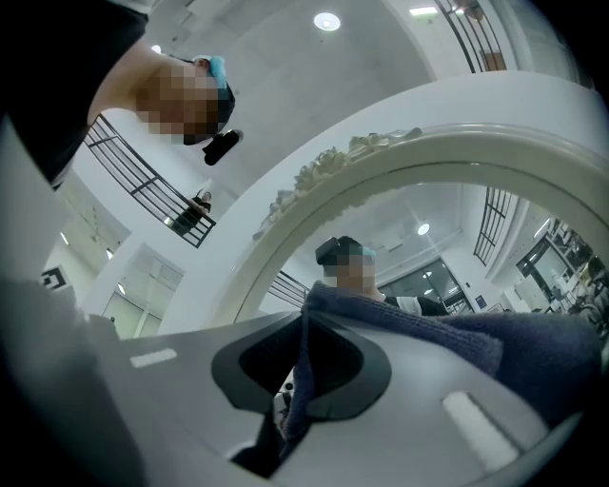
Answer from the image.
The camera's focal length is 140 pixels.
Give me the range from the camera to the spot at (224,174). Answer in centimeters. 302.8 cm.
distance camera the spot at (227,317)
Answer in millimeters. 187 mm.
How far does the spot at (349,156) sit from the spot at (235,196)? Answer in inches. 153.9 in.
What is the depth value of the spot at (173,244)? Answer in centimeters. 174.5 cm.
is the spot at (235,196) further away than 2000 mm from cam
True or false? True.
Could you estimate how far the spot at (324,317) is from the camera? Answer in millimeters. 98 mm.
